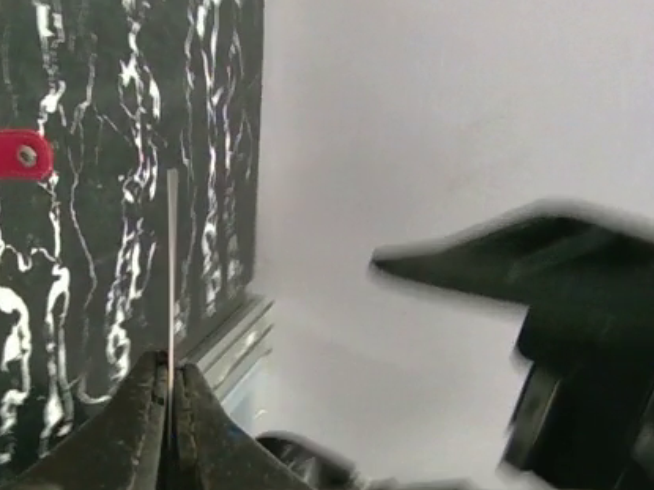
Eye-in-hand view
(1) Give me the depth of the spot at <575, 342>. Use a full sentence.
Solution: From the viewpoint of this photo, the spot at <575, 342> is 25.4 cm away.
(2) Tell me how far into the scene the spot at <598, 5> sits, measured from the camera. Use a full sentence.
Solution: The picture puts the spot at <598, 5> at a depth of 60.5 cm.
(3) What's the z-distance of the spot at <572, 177> from the camera? Use a full sentence.
Solution: From the viewpoint of this photo, the spot at <572, 177> is 64.2 cm away.
(4) Measure the spot at <235, 18> to the spot at <572, 177>, straight line. Use a full sentence.
Solution: The Euclidean distance from the spot at <235, 18> to the spot at <572, 177> measures 31.7 cm.
(5) Please report the distance between the lens and the spot at <216, 210>. Use a full sentence.
Solution: In camera coordinates, the spot at <216, 210> has a depth of 57.5 cm.
(6) Next, the distance between the spot at <74, 268> and the spot at <598, 5>. Use a full sentence.
Solution: In the real scene, the spot at <74, 268> and the spot at <598, 5> are separated by 46.6 cm, point to point.
(7) what depth is the spot at <74, 268> at
Use a full sentence.
Solution: Along the camera's viewing axis, the spot at <74, 268> is 37.4 cm out.
(8) Work out how far the spot at <24, 21> is from the camera's viewpoint. Use a full sentence.
Solution: The range from the camera to the spot at <24, 21> is 30.8 cm.
